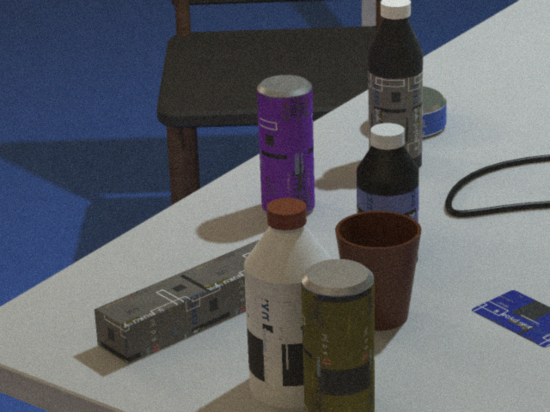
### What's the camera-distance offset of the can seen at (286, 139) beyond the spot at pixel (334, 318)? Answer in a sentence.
My estimate is 0.36 meters.

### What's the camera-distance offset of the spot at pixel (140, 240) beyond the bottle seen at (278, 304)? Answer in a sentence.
My estimate is 0.31 meters.

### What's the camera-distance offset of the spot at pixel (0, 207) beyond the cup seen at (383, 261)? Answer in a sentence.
My estimate is 2.05 meters.

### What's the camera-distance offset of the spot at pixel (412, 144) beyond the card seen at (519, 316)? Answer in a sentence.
My estimate is 0.27 meters.

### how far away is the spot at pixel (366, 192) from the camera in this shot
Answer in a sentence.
It's 1.36 meters away.

